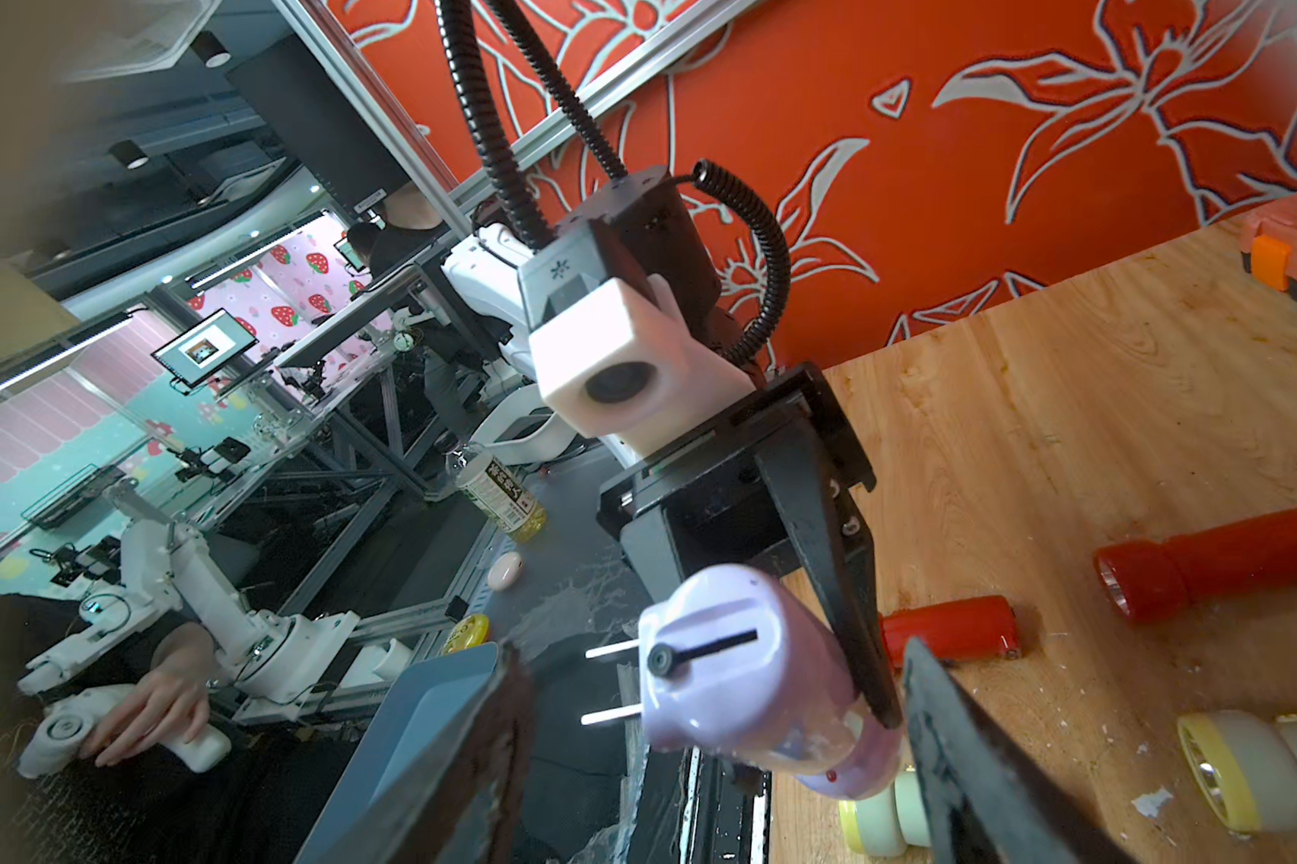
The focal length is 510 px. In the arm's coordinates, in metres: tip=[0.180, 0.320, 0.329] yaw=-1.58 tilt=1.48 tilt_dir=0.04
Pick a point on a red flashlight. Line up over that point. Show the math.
Red flashlight: at (1285, 548)
Going straight down, the gripper lands at: (741, 715)
Error right in the image ≈ 0.236 m
Error up in the image ≈ 0.159 m
Image right, in the arm's axes = (cos(yaw), sin(yaw)) = (cos(-1.58), sin(-1.58)) = (-0.009, -1.000)
Image up, in the arm's axes = (-sin(yaw), cos(yaw)) = (1.000, -0.009)
Move = error right · image right + error up · image up = 0.236 · (-0.009, -1.000) + 0.159 · (1.000, -0.009) = (0.157, -0.237) m
New position = tip + move = (0.180, 0.320) + (0.157, -0.237) = (0.337, 0.083) m
Length of the move = √(0.157² + (-0.237)²) = 0.284 m
Already lined up (within 0.02 m)? 0.284 ≥ 0.02, so no
